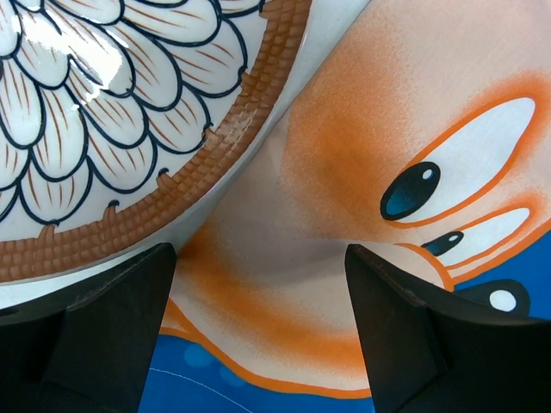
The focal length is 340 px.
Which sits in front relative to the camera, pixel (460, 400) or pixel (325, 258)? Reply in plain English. Pixel (460, 400), it seems.
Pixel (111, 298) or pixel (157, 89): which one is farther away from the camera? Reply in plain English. It's pixel (157, 89).
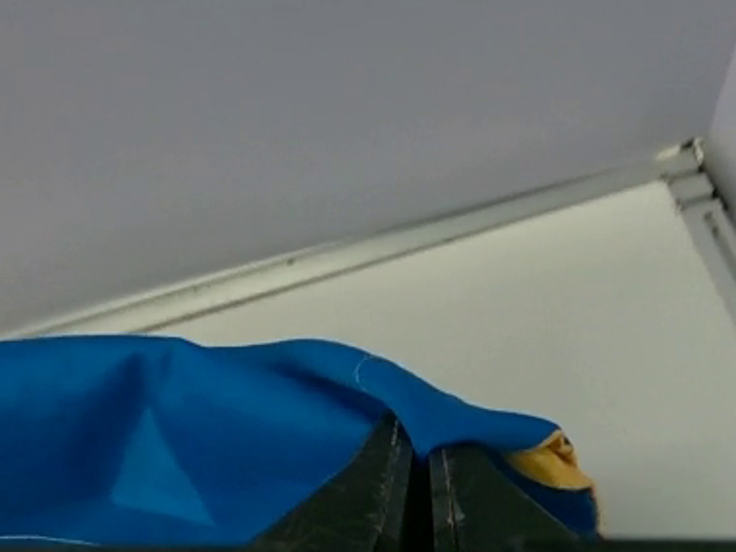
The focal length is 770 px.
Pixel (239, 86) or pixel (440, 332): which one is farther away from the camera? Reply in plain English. It's pixel (440, 332).
